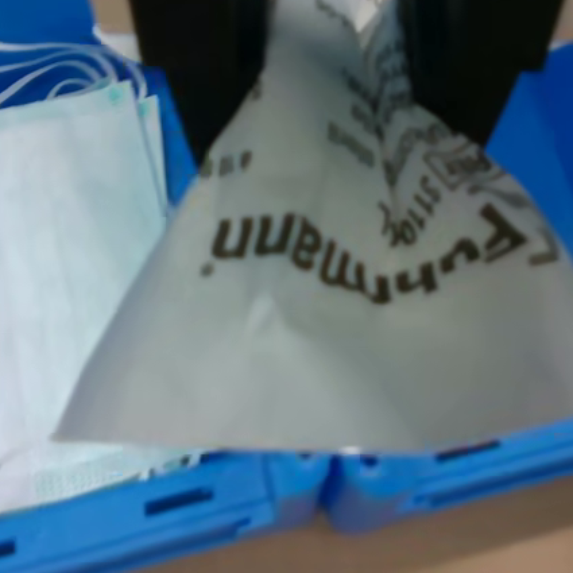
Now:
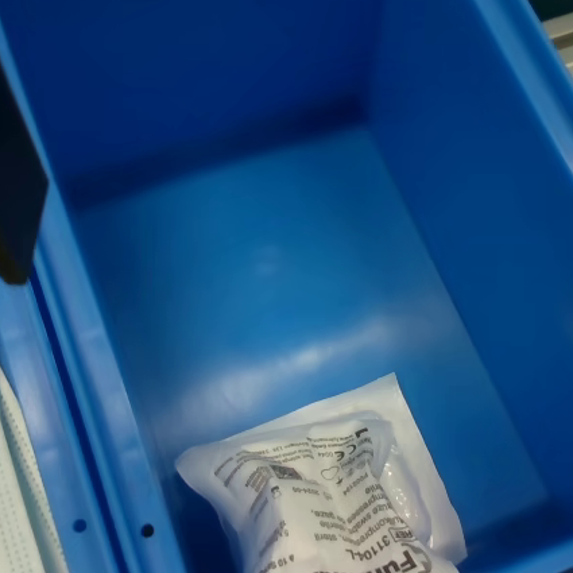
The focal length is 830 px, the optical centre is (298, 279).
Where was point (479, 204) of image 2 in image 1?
out of view
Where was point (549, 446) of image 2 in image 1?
out of view
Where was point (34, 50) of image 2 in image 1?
out of view
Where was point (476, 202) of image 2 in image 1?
out of view
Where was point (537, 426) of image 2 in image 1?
out of view
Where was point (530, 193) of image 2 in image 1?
out of view
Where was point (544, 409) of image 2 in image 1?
out of view
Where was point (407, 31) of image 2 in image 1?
out of view
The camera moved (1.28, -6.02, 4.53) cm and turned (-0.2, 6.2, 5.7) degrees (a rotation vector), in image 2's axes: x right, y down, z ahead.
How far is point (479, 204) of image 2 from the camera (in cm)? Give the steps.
Same point in image 1: out of view, so can't triangulate
Estimated depth ≈ 28.7 cm
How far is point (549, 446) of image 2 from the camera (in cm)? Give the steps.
Same point in image 1: out of view, so can't triangulate
Estimated depth ≈ 29.2 cm
